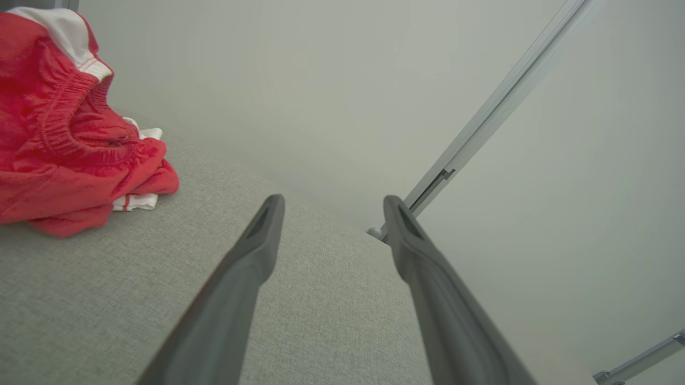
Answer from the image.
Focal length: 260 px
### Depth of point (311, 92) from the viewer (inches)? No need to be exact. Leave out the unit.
25

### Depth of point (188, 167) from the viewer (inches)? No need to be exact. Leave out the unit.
14

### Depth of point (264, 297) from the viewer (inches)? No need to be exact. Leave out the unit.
10

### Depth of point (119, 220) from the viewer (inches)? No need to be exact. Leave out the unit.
9

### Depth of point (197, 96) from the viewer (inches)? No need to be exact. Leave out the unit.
26

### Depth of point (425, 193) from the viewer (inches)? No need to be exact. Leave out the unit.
29

